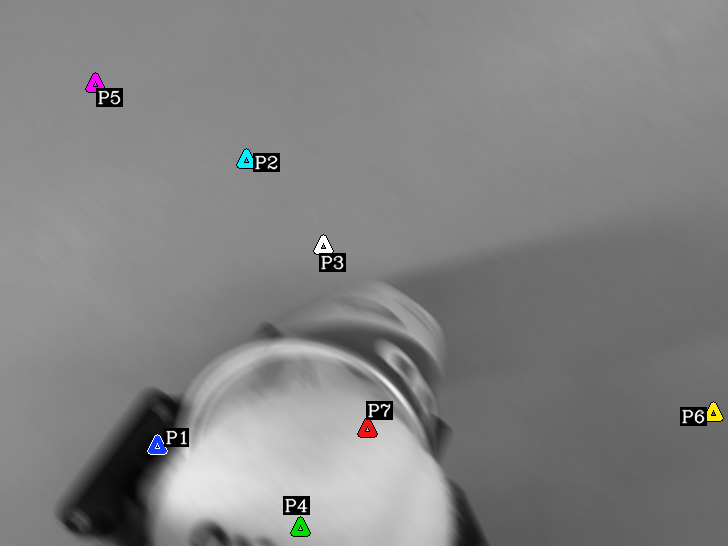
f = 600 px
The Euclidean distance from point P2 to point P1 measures 0.18 m.
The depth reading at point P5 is 0.37 m.
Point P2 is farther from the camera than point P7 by 0.24 m.
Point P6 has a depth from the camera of 0.35 m.
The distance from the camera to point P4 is 0.10 m.
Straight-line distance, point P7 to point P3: 0.25 m.
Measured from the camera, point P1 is 0.26 m away.
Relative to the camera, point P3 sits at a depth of 0.37 m.
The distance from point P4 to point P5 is 0.35 m.
